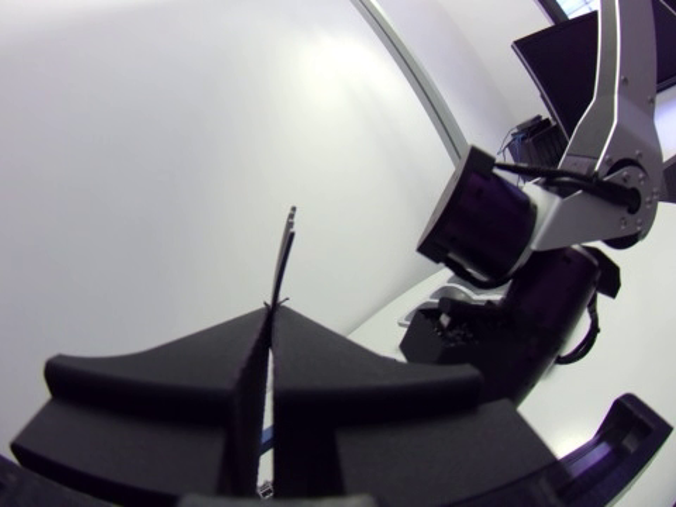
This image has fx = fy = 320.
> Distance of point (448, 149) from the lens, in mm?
916 mm
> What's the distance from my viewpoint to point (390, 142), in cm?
107.8 cm
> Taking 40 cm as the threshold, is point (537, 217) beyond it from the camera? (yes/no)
no
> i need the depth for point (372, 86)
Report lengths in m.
1.073 m
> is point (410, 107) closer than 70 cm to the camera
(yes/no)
no
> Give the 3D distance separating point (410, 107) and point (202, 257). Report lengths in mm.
976 mm
